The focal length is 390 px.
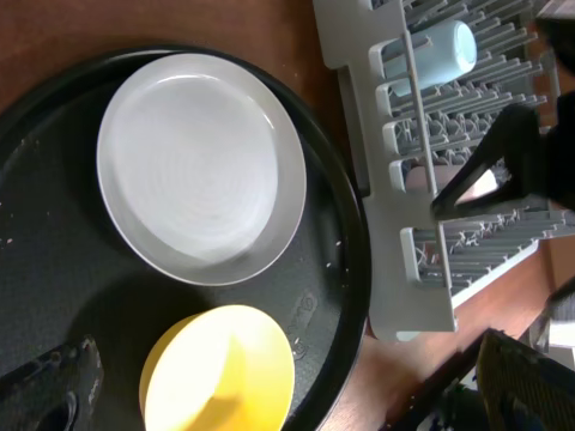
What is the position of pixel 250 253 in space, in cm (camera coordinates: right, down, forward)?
(-3.3, 3.4, 34.8)

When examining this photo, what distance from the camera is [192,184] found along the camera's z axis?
321 millimetres

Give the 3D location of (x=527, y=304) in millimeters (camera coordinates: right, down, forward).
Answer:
(483, 179, 770)

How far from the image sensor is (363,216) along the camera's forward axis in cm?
43.3

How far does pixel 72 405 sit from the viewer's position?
84mm

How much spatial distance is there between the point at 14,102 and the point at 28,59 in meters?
0.041

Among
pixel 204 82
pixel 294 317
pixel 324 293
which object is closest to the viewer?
pixel 204 82

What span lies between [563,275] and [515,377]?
0.982 m

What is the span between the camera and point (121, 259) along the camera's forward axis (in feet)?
0.926

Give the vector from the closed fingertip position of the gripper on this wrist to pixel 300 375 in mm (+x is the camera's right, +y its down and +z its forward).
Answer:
(12, 123, 284)

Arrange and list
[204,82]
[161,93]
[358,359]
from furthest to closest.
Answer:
[358,359]
[204,82]
[161,93]

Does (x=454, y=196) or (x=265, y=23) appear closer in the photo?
(x=454, y=196)

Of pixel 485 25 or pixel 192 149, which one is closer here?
pixel 192 149

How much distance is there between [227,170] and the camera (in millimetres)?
344

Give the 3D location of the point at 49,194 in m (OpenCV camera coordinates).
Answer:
(-0.157, -0.014, 0.256)

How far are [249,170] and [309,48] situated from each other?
17.2cm

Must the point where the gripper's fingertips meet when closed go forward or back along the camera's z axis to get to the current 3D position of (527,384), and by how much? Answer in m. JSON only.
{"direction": "back", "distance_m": 0.020}

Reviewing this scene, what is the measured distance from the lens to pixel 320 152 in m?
0.414

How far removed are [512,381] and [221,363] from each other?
0.915 feet

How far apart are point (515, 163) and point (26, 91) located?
314 mm

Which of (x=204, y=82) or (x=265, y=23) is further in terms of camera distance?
(x=265, y=23)

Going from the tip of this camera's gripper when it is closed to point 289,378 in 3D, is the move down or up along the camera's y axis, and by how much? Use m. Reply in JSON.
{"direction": "down", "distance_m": 0.097}

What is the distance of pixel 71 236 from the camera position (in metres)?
0.262

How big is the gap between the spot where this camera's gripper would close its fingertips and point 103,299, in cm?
22.0

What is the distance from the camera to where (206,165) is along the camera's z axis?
0.331 metres

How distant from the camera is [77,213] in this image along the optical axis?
0.266 meters

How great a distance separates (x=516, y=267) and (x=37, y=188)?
0.796 metres
